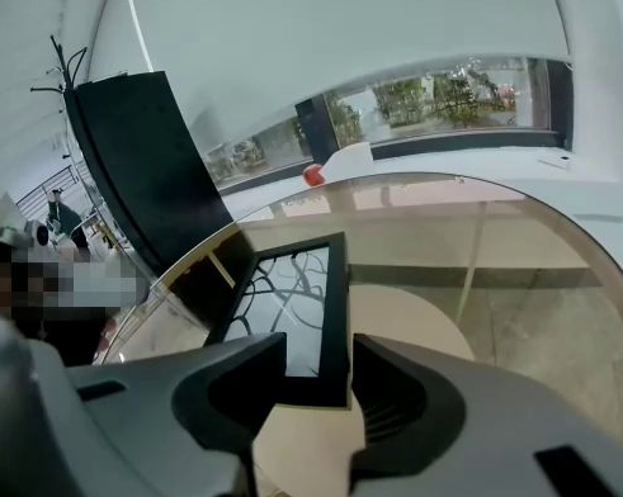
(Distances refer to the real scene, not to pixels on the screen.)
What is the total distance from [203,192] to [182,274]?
483 millimetres

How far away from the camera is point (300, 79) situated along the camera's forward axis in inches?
19.98

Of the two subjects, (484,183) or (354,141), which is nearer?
(484,183)

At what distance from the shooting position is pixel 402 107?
23.93 inches

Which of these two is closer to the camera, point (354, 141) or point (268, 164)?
point (354, 141)

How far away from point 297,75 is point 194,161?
0.493m

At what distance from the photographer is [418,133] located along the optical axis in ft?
1.998

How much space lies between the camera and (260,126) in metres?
0.701

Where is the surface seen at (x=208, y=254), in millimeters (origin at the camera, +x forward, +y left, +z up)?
(386, 219, -13)

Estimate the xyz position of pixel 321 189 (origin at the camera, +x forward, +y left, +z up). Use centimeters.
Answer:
(40.6, -2.1, 12.8)

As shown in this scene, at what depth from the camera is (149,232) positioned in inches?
20.90

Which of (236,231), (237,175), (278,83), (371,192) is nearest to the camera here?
(371,192)

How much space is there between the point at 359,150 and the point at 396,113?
1.201 feet

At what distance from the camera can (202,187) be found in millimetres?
696

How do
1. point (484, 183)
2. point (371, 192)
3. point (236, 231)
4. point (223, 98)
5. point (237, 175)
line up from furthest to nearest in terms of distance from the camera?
point (237, 175) → point (223, 98) → point (236, 231) → point (371, 192) → point (484, 183)

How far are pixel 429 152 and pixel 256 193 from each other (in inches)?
30.30

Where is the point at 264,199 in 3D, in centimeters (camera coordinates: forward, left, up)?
(75.8, 19.1, 19.7)

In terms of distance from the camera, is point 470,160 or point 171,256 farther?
point 171,256

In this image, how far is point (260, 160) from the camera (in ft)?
3.504

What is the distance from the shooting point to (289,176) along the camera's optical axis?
2.943 ft

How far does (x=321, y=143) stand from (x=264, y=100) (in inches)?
10.83

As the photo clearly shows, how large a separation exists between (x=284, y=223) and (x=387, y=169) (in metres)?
0.379

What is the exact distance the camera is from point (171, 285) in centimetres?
33.0
